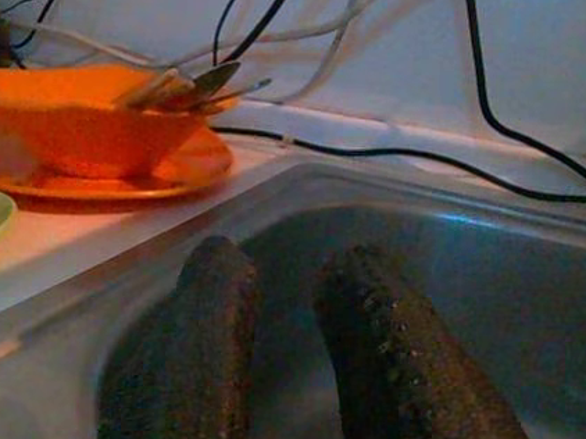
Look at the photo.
How far away from the viewer does the orange bowl @ column 75, row 127 sit (inches)? Format: JSON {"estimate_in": 12.8}
From the camera, how far is the spot at pixel column 225, row 210 (inches)? Format: JSON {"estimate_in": 14.3}
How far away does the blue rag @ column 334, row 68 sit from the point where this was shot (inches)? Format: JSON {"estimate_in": null}
How far is the spot at pixel column 199, row 431 from me, looking through this camera (inches)? Format: JSON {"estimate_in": 2.3}
